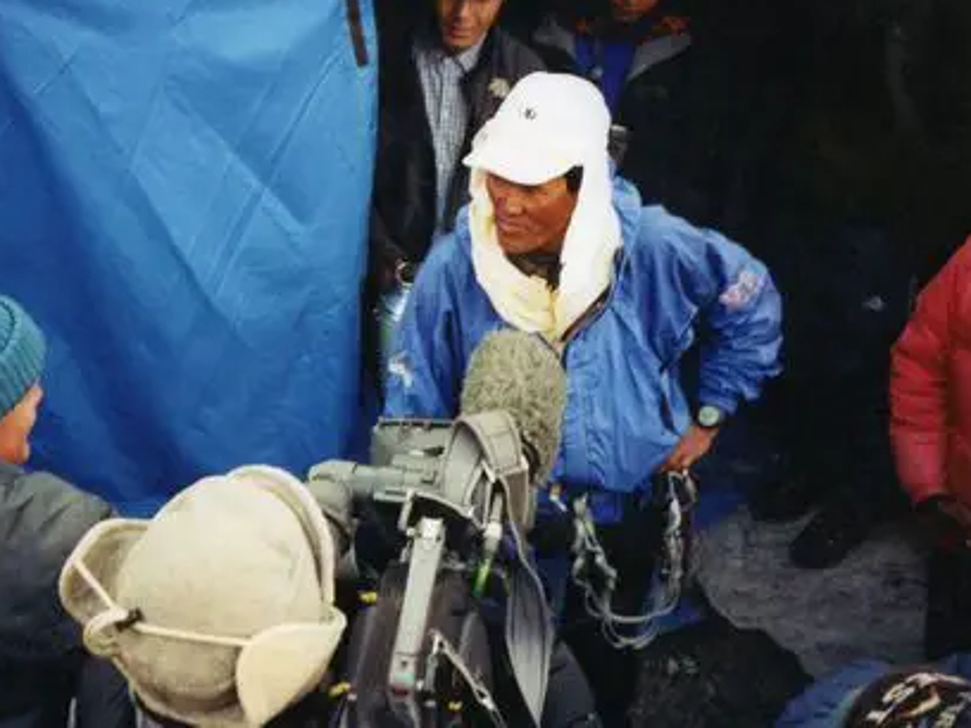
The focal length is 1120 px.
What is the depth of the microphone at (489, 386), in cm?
165.9
